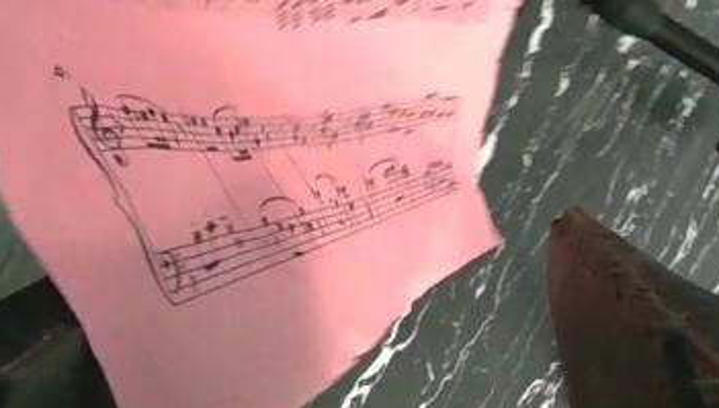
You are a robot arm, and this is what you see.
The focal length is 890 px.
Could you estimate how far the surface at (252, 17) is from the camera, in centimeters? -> 21.5 centimeters
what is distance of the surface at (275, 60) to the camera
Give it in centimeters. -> 22.5 centimeters
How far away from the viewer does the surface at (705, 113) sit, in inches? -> 20.2 inches
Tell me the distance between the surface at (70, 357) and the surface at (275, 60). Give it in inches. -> 5.6 inches
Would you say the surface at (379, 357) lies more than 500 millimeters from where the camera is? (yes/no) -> No
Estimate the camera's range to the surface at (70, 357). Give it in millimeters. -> 92 millimeters
